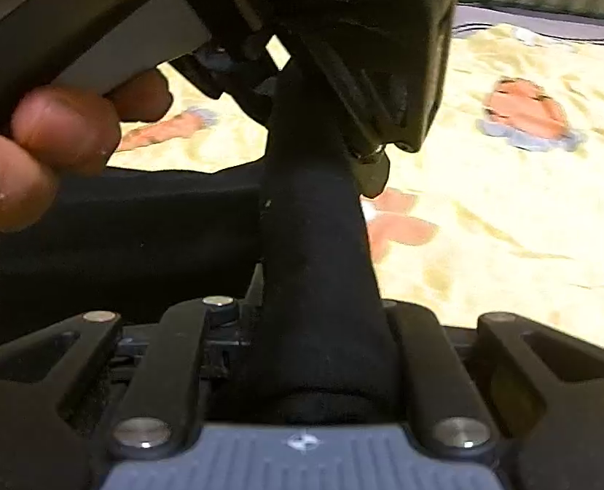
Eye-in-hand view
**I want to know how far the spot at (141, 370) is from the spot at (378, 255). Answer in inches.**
9.2 in

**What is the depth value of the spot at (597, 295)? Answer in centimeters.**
26.5 cm

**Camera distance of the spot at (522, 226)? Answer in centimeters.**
32.2 cm

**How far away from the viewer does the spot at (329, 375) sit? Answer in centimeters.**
7.9 cm

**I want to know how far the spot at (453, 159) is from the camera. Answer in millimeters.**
397 mm

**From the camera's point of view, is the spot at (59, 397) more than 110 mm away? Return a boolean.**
false

